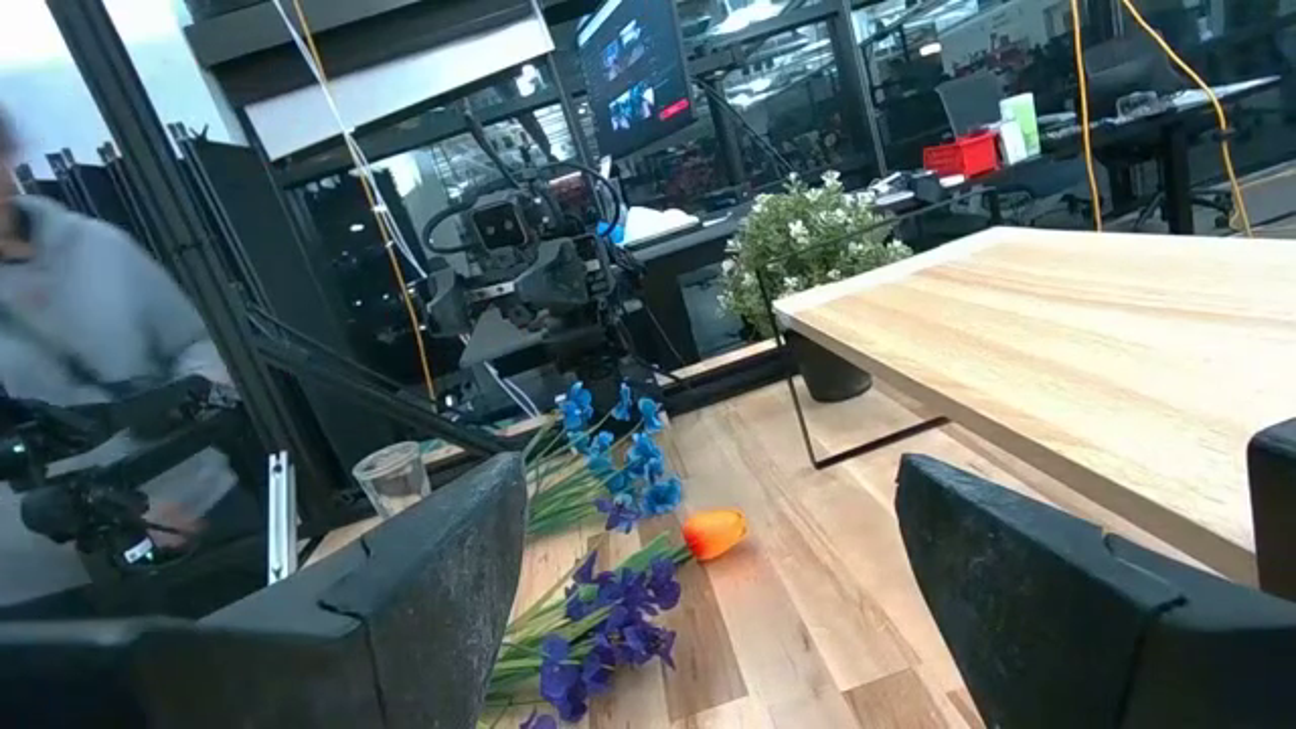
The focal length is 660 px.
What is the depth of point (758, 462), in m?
0.60
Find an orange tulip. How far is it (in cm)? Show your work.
Position in the image: (713, 529)
Opposite edges: (683, 535), (744, 535)
Size in the image = 744 - 683 = 61 px
Physical size ≈ 4.3 cm
Distance = focal length * physical size / size in the image = 660 * 4.3 / 61 = 46.5 cm
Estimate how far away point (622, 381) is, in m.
0.76
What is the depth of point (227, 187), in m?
2.49
